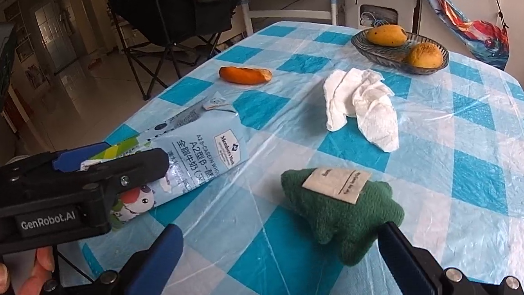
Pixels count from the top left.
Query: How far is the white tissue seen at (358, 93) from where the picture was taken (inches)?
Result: Approximately 8.6 in.
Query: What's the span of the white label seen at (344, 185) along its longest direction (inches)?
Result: I'd guess 1.2 in.
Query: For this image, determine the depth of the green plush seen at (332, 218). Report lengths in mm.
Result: Estimated at 115 mm.
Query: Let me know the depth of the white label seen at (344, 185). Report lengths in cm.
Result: Approximately 12.5 cm.
